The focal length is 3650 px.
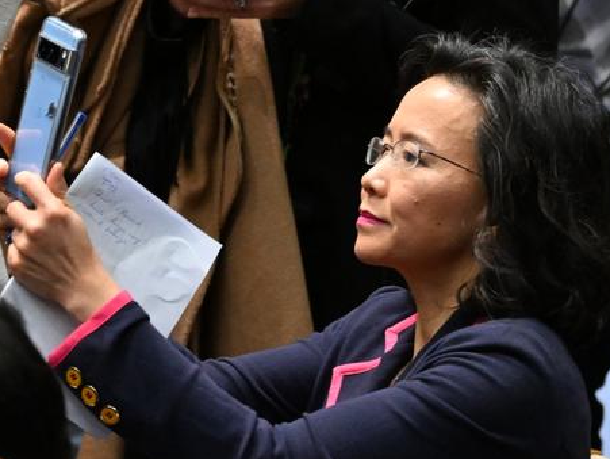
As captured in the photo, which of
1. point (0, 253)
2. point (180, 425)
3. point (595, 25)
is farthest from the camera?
point (595, 25)

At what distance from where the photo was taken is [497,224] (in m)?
4.93

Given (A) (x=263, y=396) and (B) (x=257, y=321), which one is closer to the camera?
(A) (x=263, y=396)

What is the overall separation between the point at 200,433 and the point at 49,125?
612mm

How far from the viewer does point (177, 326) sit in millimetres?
6213

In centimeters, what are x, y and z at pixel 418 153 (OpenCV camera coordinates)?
(16, -11, 507)

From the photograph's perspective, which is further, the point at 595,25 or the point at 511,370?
the point at 595,25

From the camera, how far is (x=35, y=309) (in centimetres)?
477

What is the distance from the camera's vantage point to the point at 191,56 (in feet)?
20.7

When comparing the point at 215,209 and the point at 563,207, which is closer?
the point at 563,207

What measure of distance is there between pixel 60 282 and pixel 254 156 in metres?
1.62

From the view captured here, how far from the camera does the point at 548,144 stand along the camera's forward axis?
497 centimetres

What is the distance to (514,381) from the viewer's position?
4.61m

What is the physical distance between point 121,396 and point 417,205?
2.03 feet

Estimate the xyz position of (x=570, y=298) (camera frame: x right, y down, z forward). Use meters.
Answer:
(0.36, 0.09, 4.91)

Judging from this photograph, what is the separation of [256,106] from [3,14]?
2.88 ft

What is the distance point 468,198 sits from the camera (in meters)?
4.99

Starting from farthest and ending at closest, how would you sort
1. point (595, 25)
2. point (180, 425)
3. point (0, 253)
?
point (595, 25) > point (0, 253) > point (180, 425)

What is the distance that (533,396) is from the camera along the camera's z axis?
4617 mm

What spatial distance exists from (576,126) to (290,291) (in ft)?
4.66

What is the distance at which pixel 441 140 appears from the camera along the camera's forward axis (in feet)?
16.6

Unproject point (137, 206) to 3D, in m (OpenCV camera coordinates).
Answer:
(-0.23, -0.03, 4.93)

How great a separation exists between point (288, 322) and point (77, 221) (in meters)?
1.71
